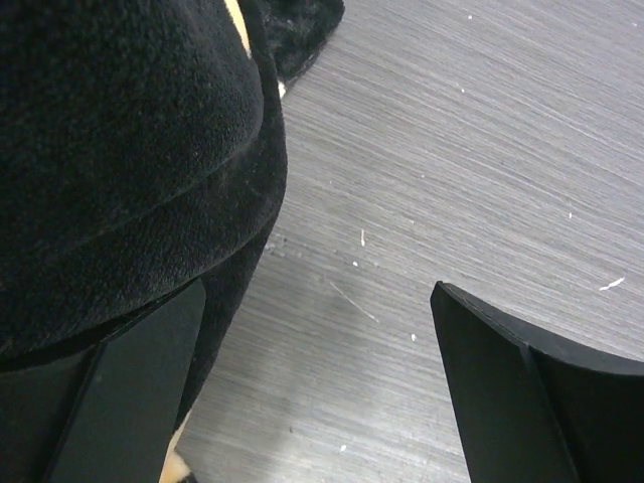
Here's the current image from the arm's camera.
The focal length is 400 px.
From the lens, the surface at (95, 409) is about 0.078 m away.
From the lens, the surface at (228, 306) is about 0.178 m away.
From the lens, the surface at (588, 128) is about 0.312 m away.
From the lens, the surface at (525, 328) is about 0.097 m away.
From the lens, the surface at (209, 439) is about 0.198 m away.
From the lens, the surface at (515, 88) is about 0.306 m away.
